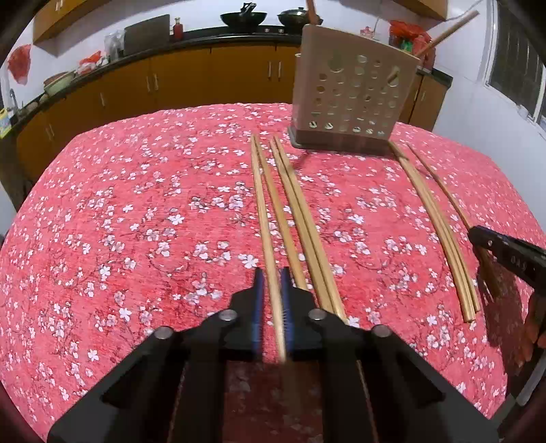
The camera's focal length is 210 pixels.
Operator: Next: pixel (143, 294) or pixel (243, 87), which is closer to the camera? Return JSON.
Robot: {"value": "pixel (143, 294)"}
Operator: Pixel (303, 59) is how far from the camera? I need it in centimeters. A rough figure will do. Return JSON.
Robot: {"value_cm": 16}
Operator: Depth check: is pixel (377, 77) in front of pixel (296, 274) from the camera's point of view? Return JSON.
Robot: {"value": false}
Operator: Report the depth value at pixel (428, 322). I need it in centimeters. A rough figure will do. Return JSON.
Robot: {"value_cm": 11}
Operator: Estimate, in the real 3D scene, the distance from pixel (303, 59) to pixel (296, 274). I need it in centimeters. A rough figure will do. Return JSON.
Robot: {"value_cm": 19}
